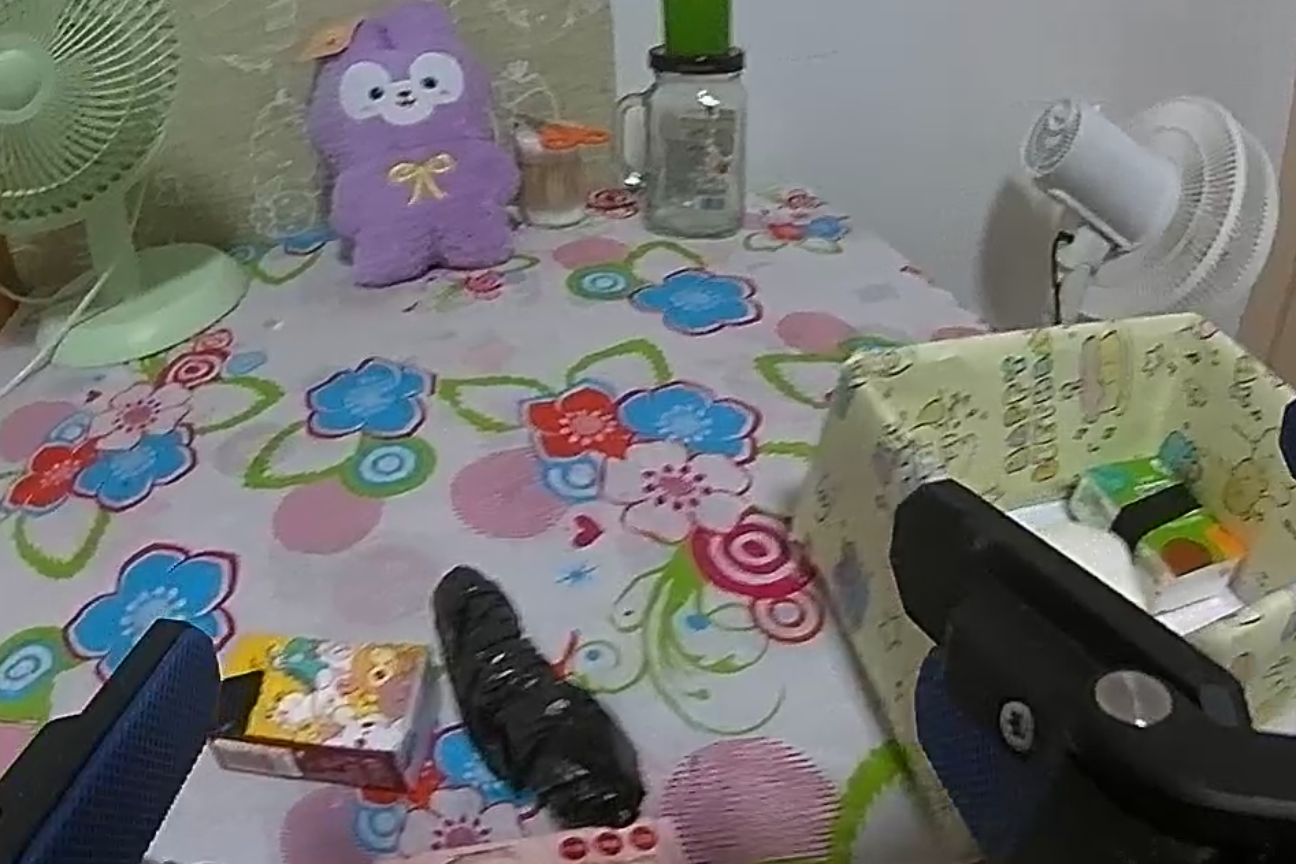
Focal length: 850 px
Which of the purple plush toy or the green desk fan at (17,39) survives longer if the picture is cropped downward from its top?
=> the purple plush toy
If the gripper is at the image centre, which way, right or left, must it move in the image to reach the white fan at (1172,193)?
=> right
Suppose a detector swapped the horizontal pixel positions of the purple plush toy and the green desk fan at (17,39), with x growing rightward. Would the x-value it gives the green desk fan at (17,39) be too small or too large?
=> too large
When the purple plush toy is dragged toward the photo's centre, which side of it leads, left or right?
=> right
If the green desk fan at (17,39) were spun around to face directly away from the white fan at (1172,193), which side of the picture would it be facing, right or left?
=> left
